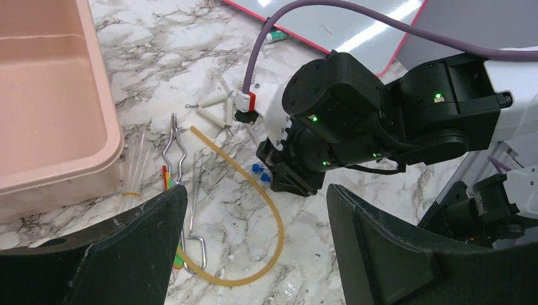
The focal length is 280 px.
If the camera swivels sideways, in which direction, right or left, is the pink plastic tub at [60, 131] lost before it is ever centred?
Right.
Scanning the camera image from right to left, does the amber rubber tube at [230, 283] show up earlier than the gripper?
No.
